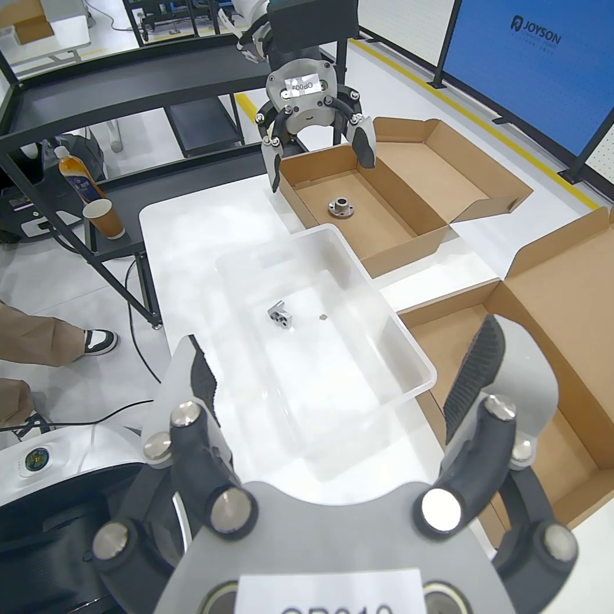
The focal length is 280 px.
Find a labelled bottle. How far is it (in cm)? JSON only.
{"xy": [72, 173], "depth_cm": 72.6}
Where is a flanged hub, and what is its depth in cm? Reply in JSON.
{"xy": [340, 207], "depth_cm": 59.0}
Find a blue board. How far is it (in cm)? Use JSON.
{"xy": [509, 47], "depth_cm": 167.1}
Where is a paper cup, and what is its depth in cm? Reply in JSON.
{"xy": [103, 219], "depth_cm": 74.0}
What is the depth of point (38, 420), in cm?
77.9
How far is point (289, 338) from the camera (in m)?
0.45
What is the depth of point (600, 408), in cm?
35.5
